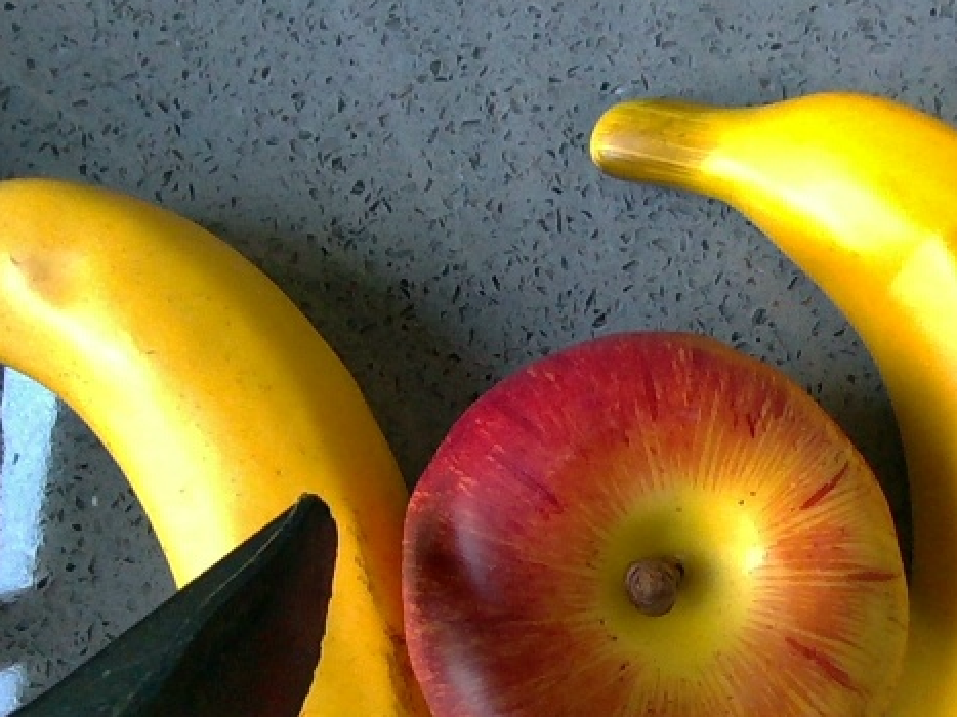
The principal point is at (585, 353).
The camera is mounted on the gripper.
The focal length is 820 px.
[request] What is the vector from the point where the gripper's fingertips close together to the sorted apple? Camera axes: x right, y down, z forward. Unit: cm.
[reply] (0.0, 0.7, 0.0)
